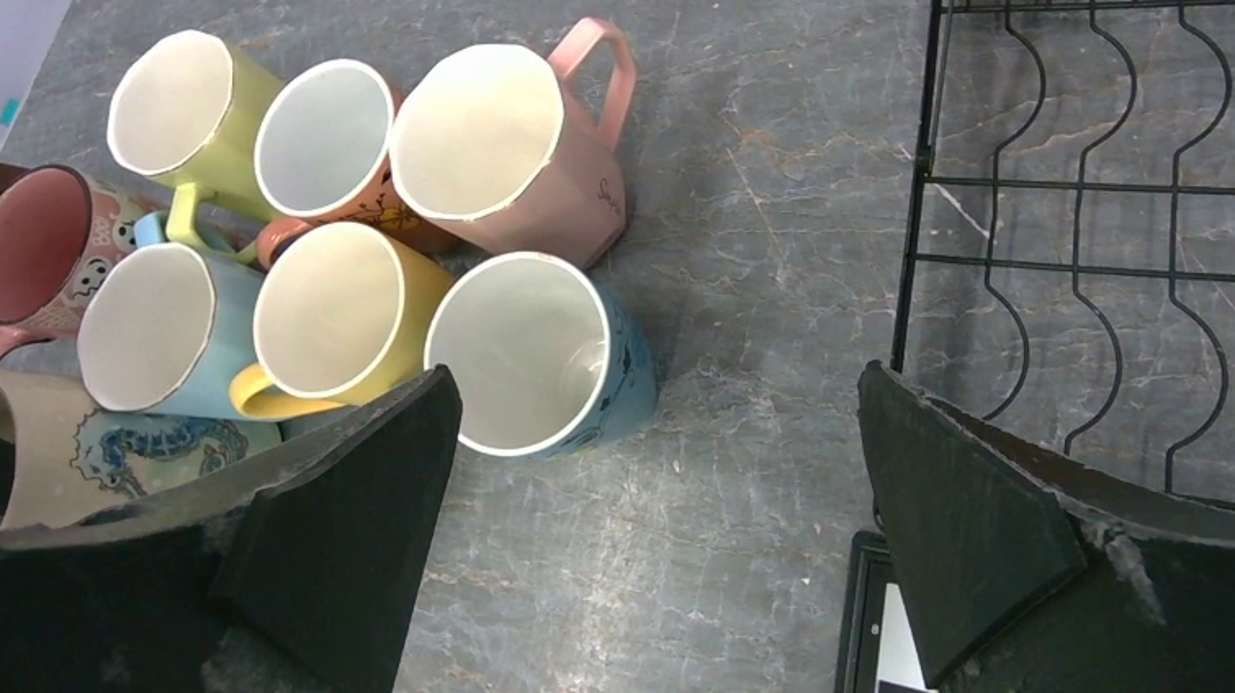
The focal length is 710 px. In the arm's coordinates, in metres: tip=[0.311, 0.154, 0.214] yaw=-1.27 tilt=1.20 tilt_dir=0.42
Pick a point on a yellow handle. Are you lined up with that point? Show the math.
Yellow handle: at (255, 394)
Going straight down, the gripper lands at: (786, 455)
Error right in the image ~ -0.236 m
Error up in the image ~ 0.027 m
Image right, in the arm's axes = (cos(yaw), sin(yaw)) = (cos(-1.27), sin(-1.27)) = (0.296, -0.955)
Image up, in the arm's axes = (-sin(yaw), cos(yaw)) = (0.955, 0.296)
Move = error right * image right + error up * image up = -0.236 * (0.296, -0.955) + 0.027 * (0.955, 0.296) = (-0.044, 0.233) m
New position = tip + move = (0.311, 0.154) + (-0.044, 0.233) = (0.267, 0.387) m
Distance to move = sqrt((-0.044)**2 + 0.233**2) = 0.237 m
Lined up (within 0.02 m)? 0.237 >= 0.02, so no
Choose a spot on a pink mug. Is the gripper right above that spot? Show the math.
Pink mug: at (58, 223)
Going straight down, the gripper lands at: (786, 455)
Error right in the image ~ -0.347 m
Error up in the image ~ 0.115 m
Image right, in the arm's axes = (cos(yaw), sin(yaw)) = (cos(-1.27), sin(-1.27)) = (0.296, -0.955)
Image up, in the arm's axes = (-sin(yaw), cos(yaw)) = (0.955, 0.296)
Move = error right * image right + error up * image up = -0.347 * (0.296, -0.955) + 0.115 * (0.955, 0.296) = (0.007, 0.365) m
New position = tip + move = (0.311, 0.154) + (0.007, 0.365) = (0.318, 0.519) m
Distance to move = sqrt(0.007**2 + 0.365**2) = 0.365 m
Lined up (within 0.02 m)? 0.365 >= 0.02, so no
